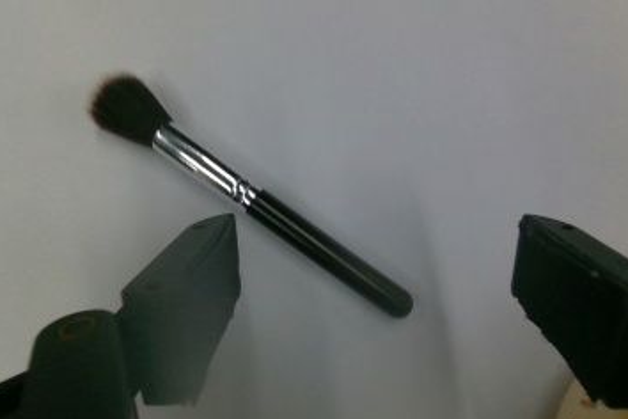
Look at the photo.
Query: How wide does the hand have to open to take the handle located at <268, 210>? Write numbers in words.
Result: one centimetre
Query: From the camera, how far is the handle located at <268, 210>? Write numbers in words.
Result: fifteen centimetres
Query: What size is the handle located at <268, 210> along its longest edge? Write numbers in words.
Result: seven centimetres
